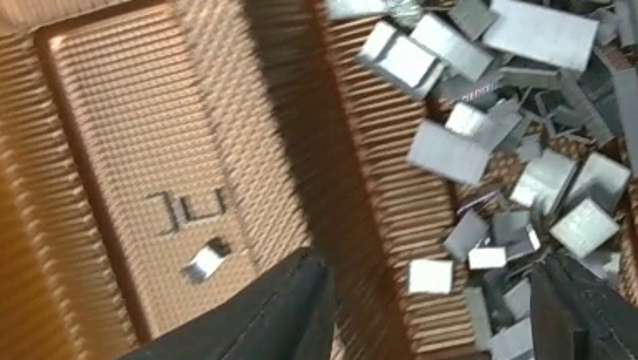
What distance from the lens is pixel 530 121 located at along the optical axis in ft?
0.604

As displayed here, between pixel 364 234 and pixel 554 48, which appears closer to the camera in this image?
pixel 554 48

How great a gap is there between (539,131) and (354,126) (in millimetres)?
50

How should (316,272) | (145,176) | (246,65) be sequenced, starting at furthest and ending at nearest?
(145,176) > (246,65) > (316,272)

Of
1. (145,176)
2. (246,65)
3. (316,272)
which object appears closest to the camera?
(316,272)

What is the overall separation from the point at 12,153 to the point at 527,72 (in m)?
0.156

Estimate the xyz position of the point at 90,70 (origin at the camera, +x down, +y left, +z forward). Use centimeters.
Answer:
(-3.2, 6.6, 22.6)

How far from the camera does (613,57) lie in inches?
6.50

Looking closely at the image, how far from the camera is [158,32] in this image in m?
0.215

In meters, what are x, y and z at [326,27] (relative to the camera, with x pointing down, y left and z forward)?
(-0.041, -0.003, 0.194)

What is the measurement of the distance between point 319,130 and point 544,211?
64mm

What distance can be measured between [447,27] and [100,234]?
127 millimetres

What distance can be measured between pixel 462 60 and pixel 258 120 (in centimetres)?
5.4

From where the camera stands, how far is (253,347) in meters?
0.095

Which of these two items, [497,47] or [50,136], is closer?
[497,47]

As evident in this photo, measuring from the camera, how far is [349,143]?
0.197 metres

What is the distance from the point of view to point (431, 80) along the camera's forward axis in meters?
0.187

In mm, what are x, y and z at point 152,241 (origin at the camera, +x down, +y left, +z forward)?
(19, 50, 236)

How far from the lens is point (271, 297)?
115 millimetres

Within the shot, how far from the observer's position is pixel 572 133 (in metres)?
0.179

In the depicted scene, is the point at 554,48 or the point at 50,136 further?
the point at 50,136

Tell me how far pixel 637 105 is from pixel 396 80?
2.45 inches

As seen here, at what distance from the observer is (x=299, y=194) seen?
167 millimetres
